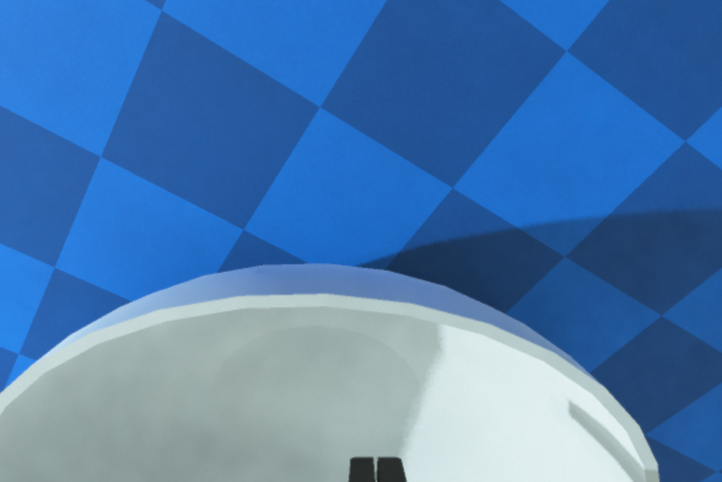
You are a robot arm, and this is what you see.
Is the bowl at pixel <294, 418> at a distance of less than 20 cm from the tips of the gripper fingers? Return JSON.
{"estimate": true}

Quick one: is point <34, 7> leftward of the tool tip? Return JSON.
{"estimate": true}

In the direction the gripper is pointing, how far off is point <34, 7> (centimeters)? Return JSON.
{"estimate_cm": 5.8}

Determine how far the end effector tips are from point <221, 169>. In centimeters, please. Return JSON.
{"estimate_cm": 8.8}

